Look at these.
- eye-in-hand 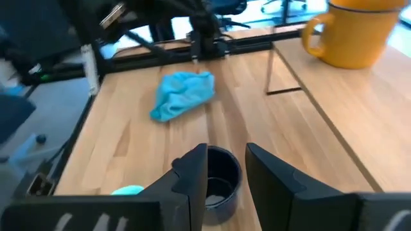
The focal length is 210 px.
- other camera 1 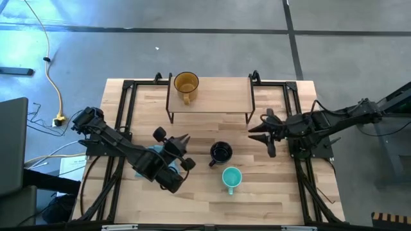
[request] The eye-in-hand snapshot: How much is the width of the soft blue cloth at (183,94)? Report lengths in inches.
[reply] 6.9
